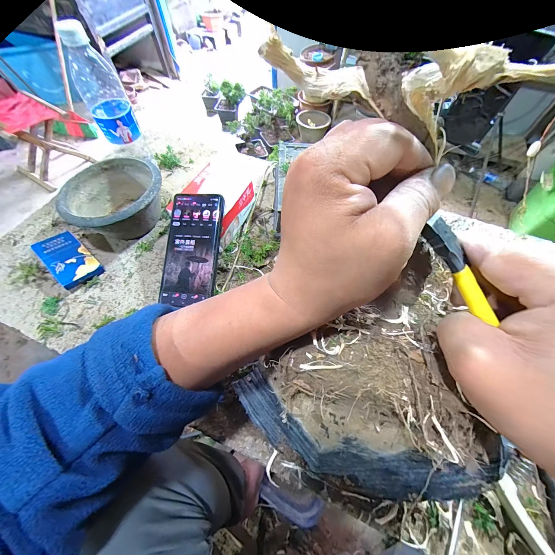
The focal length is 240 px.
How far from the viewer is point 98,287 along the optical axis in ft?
1.219

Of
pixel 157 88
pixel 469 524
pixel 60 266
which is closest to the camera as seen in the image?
pixel 469 524

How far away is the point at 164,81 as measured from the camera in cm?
172.4

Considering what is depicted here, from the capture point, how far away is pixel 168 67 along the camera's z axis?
5.665 ft

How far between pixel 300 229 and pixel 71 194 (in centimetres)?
43.5

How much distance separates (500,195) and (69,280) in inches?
77.35

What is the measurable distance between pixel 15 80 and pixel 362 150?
79.23 inches

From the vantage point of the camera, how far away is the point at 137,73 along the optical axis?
1648mm

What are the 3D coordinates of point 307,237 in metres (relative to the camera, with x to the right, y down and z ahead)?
(0.015, -0.020, 0.122)

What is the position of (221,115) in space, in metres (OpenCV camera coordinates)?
(-0.357, -1.041, 1.561)

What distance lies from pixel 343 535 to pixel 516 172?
2029 mm

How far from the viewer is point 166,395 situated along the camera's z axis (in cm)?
14.5

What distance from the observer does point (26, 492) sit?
128 millimetres

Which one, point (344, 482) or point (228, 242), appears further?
point (228, 242)

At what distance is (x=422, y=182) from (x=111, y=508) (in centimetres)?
30.8

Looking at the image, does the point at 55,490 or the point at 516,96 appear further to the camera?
the point at 516,96

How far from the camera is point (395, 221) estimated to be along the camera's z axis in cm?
10.7

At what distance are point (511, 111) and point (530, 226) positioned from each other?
2.699 feet

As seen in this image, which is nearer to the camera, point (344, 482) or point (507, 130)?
point (344, 482)

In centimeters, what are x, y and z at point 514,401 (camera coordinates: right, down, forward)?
(10.3, 5.4, 10.6)

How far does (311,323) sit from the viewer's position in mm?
141

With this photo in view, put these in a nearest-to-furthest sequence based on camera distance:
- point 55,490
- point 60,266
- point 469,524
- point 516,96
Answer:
point 55,490 → point 469,524 → point 60,266 → point 516,96

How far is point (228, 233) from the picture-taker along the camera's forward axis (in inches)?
15.39
